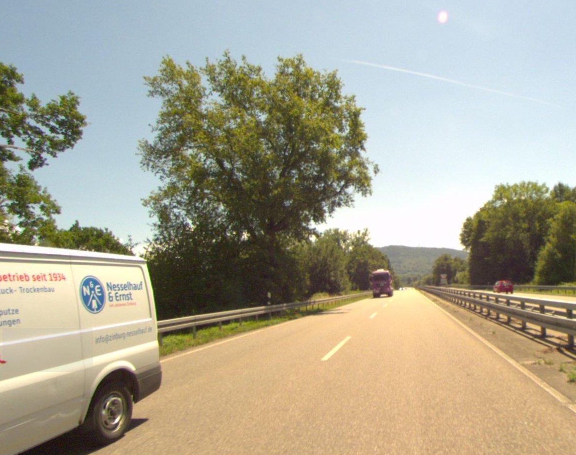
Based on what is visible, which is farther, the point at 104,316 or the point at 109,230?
the point at 109,230

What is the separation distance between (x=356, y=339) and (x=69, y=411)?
9875 mm

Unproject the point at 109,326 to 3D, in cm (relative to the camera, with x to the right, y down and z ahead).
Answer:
(-174, 105, 519)

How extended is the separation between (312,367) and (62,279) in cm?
555

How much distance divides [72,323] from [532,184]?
236 feet

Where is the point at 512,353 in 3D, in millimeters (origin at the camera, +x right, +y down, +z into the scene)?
(4889, 2718, 8818)

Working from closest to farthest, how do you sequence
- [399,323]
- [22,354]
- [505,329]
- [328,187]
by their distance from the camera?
[22,354]
[505,329]
[399,323]
[328,187]

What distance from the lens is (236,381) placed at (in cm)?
836

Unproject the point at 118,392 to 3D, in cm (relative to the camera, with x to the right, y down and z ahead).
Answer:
(-183, 189, 558)

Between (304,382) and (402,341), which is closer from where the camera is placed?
(304,382)

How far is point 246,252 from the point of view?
3191cm

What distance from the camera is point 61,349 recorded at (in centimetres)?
453

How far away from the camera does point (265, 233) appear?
32.7 metres

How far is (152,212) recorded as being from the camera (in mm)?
35132

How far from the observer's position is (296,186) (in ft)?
86.1

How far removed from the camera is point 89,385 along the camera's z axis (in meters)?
4.74

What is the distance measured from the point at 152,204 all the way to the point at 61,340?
31556 mm

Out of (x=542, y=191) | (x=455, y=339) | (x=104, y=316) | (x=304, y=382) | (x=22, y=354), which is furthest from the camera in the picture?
(x=542, y=191)

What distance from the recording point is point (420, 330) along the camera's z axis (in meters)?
14.7

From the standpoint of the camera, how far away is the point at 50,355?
4387 millimetres

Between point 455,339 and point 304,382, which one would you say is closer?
point 304,382

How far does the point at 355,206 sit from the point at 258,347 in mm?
21060

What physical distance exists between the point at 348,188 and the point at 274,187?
290 inches
